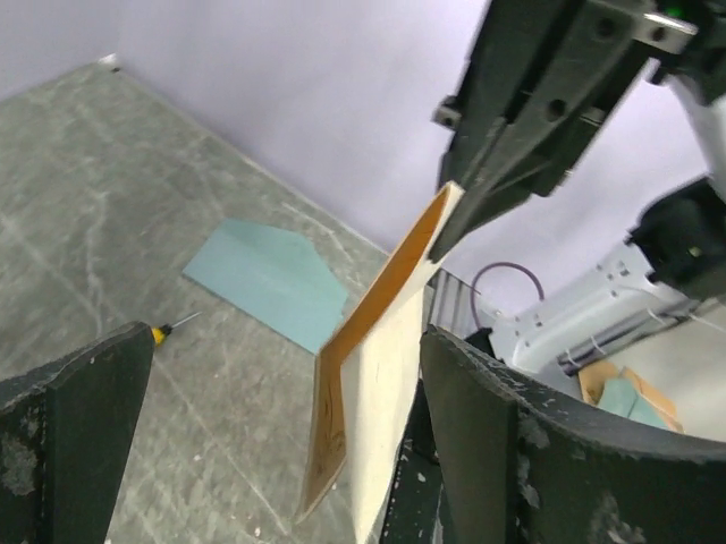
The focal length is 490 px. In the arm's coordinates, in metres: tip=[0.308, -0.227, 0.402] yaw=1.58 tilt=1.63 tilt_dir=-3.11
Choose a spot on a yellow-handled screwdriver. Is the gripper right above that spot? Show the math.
Yellow-handled screwdriver: at (166, 328)
Spot straight below the gripper: below the image
Offset right in the image ≈ 0.003 m
Offset up in the image ≈ 0.250 m
Image right, in the arm's axes = (cos(yaw), sin(yaw)) = (cos(1.58), sin(1.58)) = (-0.009, 1.000)
Image up, in the arm's axes = (-sin(yaw), cos(yaw)) = (-1.000, -0.009)
Move = offset right · image right + offset up · image up = 0.003 · (-0.009, 1.000) + 0.250 · (-1.000, -0.009) = (-0.250, 0.001) m
New position = tip + move = (0.308, -0.227) + (-0.250, 0.001) = (0.058, -0.226) m
Length of the move = √((-0.250)² + 0.001²) = 0.250 m
Lined up (within 0.02 m)? 0.250 ≥ 0.02, so no
